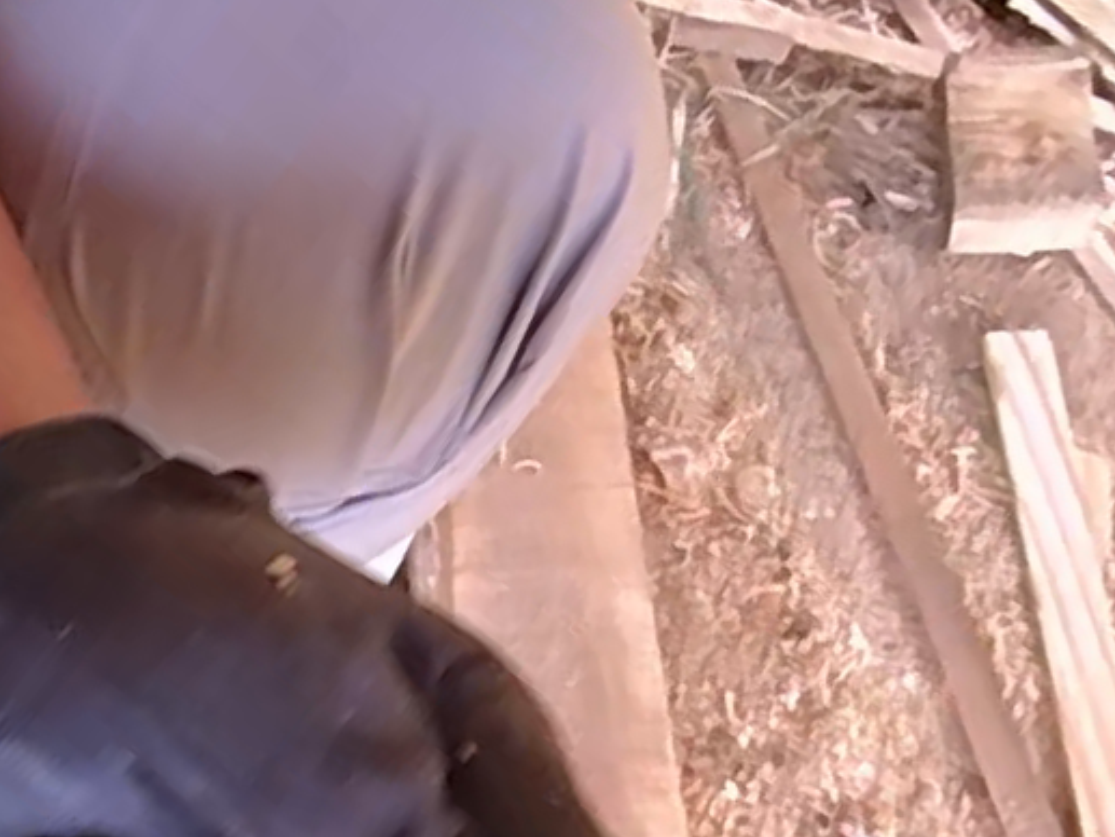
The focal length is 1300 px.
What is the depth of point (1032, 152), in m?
0.777
